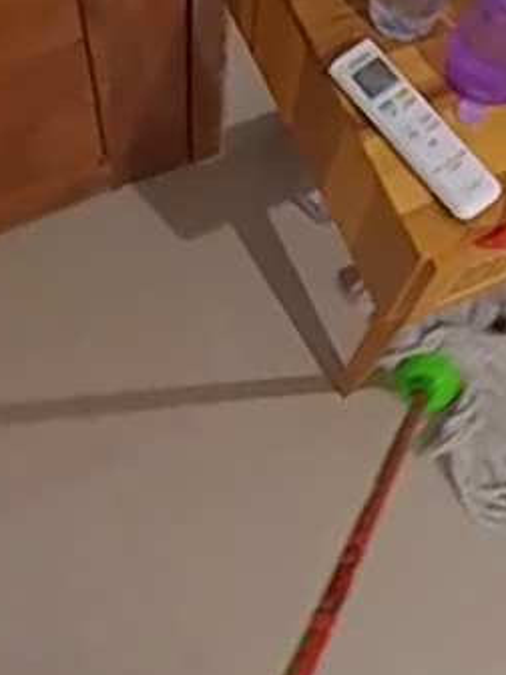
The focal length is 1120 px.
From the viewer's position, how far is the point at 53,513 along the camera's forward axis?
5.056 ft

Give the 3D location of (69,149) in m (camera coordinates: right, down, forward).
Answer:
(-0.239, -0.244, 1.446)

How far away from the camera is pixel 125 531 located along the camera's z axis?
1.55 metres

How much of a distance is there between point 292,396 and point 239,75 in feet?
1.45

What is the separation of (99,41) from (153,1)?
8.9cm

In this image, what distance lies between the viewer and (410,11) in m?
1.01

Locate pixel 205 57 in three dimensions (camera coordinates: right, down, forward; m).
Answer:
(-0.058, -0.341, 1.364)

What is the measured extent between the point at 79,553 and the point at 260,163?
0.60 m

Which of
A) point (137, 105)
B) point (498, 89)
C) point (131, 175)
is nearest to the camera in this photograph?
point (498, 89)

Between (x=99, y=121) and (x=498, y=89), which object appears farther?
(x=99, y=121)

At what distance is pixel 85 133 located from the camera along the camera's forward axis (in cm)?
142.9

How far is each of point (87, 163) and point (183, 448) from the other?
0.41m

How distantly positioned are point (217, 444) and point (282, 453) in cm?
8.9

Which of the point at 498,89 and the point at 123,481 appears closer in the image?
the point at 498,89

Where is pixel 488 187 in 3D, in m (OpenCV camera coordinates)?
(0.198, -0.126, 0.958)

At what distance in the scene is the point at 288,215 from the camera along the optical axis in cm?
158.8

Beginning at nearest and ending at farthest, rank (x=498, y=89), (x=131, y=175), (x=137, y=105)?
(x=498, y=89)
(x=137, y=105)
(x=131, y=175)

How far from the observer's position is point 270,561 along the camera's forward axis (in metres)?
1.53

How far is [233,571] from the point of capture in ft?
5.05

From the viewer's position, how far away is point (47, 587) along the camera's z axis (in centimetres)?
153.6

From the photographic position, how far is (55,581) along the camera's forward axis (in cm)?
153.8

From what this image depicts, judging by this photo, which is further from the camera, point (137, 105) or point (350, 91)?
point (137, 105)

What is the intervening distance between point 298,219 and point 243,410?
28.1cm
